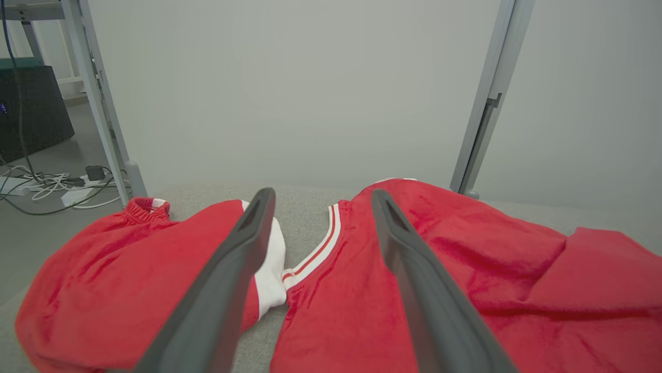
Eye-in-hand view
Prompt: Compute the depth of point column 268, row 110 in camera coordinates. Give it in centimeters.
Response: I'd say 66.5 cm.

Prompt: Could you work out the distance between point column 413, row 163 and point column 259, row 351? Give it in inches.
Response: Roughly 23.5 in in a straight line.

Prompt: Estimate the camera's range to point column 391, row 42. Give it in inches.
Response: The camera is 22.2 in from point column 391, row 42.

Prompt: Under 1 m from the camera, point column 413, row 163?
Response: yes

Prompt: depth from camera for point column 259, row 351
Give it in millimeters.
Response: That's 189 mm.

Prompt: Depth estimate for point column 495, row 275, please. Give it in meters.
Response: I'd say 0.236 m.

